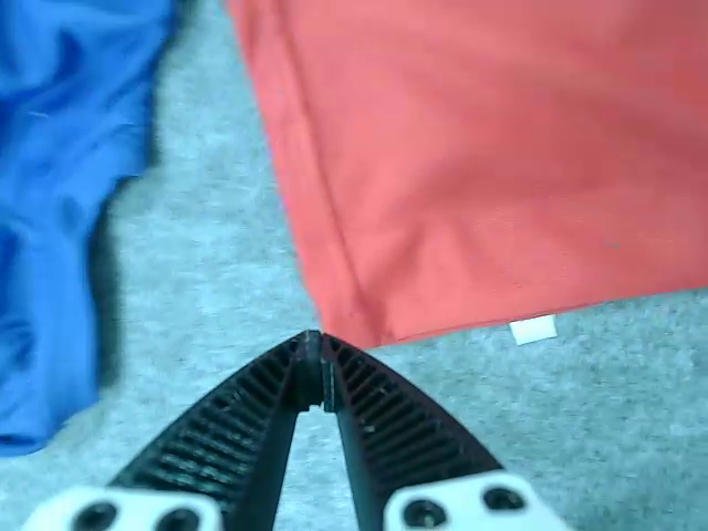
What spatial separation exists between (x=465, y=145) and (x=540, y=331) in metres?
0.076

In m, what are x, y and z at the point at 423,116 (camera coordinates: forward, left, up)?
(0.177, -0.029, 0.051)

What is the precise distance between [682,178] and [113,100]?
203 mm

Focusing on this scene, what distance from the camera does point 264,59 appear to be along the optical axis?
0.588ft

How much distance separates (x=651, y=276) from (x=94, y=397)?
218mm

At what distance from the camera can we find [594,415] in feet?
0.653

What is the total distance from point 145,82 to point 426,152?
0.344 feet

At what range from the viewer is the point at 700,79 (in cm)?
16.4

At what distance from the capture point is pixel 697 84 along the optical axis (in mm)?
165

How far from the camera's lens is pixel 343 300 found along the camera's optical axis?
197mm

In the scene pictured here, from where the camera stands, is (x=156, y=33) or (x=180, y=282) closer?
(x=156, y=33)

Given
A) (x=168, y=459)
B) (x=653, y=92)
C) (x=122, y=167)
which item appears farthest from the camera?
(x=122, y=167)

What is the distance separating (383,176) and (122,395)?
14.6 cm

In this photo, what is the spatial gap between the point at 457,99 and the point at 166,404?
0.170 metres

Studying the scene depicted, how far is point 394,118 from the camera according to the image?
0.585 ft

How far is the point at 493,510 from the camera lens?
74 millimetres

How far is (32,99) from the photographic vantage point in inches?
7.44

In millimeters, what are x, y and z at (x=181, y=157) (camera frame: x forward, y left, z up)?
(191, 60, 39)

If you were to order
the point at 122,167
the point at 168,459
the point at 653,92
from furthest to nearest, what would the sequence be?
the point at 122,167 > the point at 653,92 > the point at 168,459

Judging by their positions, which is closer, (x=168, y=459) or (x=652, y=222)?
(x=168, y=459)

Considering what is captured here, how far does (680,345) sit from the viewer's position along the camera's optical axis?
0.618 feet

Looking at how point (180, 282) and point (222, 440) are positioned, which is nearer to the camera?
point (222, 440)

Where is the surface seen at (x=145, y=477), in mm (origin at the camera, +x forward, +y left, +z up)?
(81, 31, -34)
